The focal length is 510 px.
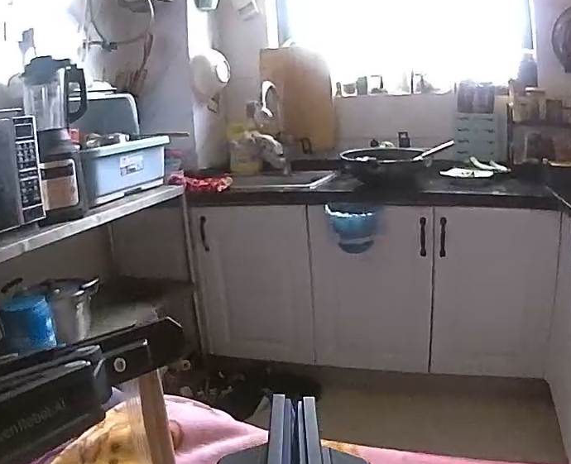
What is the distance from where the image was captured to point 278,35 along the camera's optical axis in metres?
2.204

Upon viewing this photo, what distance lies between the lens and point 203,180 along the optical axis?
5.863 ft

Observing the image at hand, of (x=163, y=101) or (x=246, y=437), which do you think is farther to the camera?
(x=163, y=101)

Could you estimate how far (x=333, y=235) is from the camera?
5.433 ft

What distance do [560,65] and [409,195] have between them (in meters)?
0.938

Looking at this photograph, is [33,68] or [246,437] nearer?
[246,437]

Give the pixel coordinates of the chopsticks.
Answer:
[162,456]

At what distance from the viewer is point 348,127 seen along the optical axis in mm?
2127

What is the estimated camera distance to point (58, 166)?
1.212m

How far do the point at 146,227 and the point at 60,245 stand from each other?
1.083 ft

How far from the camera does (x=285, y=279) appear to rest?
68.85 inches

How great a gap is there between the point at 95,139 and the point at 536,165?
5.026 feet

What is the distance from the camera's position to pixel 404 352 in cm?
168.0

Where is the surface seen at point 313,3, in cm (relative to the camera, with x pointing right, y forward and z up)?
(12.2, 215.0, 104.4)

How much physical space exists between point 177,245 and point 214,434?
1.233m

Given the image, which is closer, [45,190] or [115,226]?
[45,190]

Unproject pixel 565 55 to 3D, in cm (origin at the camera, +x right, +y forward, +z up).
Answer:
(110.9, 173.2, 74.0)

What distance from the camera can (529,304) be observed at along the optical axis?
1491 millimetres
